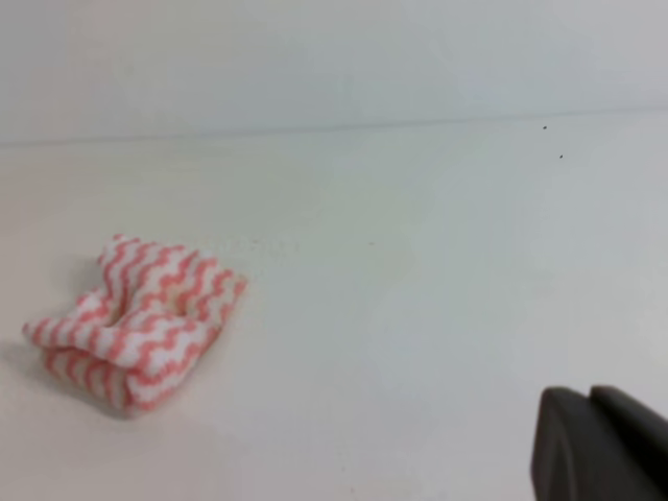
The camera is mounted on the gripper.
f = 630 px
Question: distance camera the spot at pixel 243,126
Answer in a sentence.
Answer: The depth of the spot at pixel 243,126 is 61.0 centimeters.

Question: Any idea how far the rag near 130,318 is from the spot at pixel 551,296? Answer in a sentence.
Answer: The distance from the rag near 130,318 to the spot at pixel 551,296 is 25.9 centimeters.

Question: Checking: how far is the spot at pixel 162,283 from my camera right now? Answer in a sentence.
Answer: The distance between the lens and the spot at pixel 162,283 is 40.0 centimeters.

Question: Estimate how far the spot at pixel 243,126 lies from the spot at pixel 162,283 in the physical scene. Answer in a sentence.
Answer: From the spot at pixel 162,283 to the spot at pixel 243,126 it is 25.7 centimeters.

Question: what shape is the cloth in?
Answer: it's a crumpled, folded heap with an uneven outline.

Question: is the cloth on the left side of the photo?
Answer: yes, it's over on the left.

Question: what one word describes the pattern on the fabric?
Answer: zigzag

